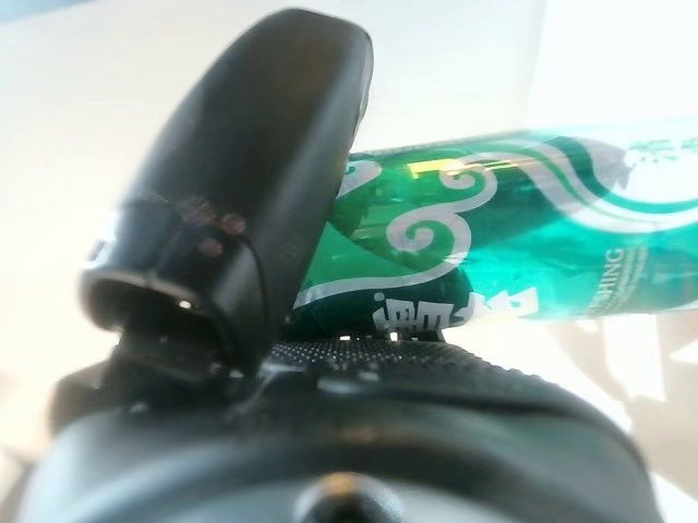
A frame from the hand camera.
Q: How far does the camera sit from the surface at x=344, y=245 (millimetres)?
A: 81 mm
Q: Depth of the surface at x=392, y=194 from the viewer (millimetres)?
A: 81 mm
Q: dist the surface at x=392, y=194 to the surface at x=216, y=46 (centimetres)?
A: 22.6 cm
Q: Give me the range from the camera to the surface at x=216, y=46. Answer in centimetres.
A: 23.6 cm
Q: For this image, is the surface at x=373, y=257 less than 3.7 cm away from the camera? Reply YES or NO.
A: NO
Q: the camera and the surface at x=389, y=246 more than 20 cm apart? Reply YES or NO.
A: NO
